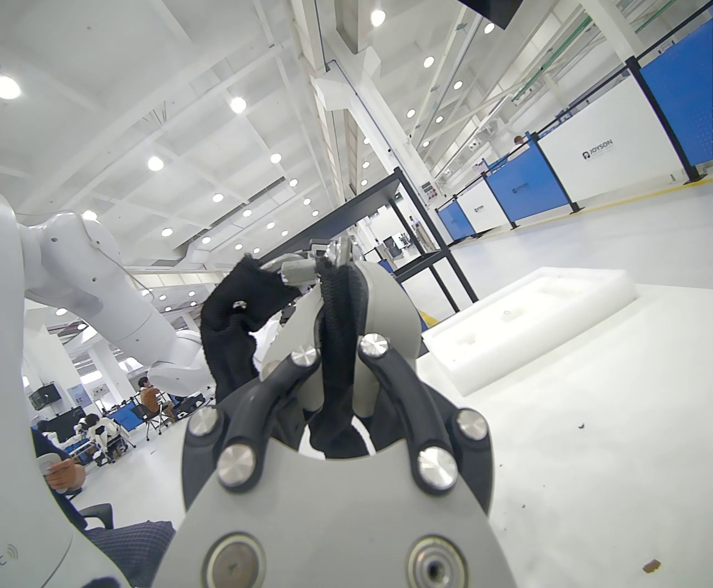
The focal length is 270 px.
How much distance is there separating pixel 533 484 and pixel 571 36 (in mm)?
6539

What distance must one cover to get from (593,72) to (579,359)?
6.123m

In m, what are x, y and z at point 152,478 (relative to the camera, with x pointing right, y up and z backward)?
(-1.892, -1.918, -2.566)

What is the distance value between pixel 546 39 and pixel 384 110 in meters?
3.303

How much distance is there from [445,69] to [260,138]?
152.98 inches

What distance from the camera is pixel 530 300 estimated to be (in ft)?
1.519

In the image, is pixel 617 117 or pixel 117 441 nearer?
pixel 617 117

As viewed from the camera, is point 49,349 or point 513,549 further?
point 49,349

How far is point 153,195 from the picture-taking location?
4.764 metres

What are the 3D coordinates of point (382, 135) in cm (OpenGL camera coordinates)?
(66.1, 250.3, -433.7)

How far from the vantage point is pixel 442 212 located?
591.8 cm

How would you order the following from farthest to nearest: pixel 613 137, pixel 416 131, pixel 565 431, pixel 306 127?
1. pixel 416 131
2. pixel 306 127
3. pixel 613 137
4. pixel 565 431

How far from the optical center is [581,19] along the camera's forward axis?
3477 mm

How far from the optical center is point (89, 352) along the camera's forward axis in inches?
217.53

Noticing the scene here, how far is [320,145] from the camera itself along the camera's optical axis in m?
5.980

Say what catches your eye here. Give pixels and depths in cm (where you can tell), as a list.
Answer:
- white foam tray (535, 328): 37.6 cm
- silver lock (302, 270)

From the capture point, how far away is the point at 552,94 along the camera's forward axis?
14.554ft

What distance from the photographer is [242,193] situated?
605.6cm
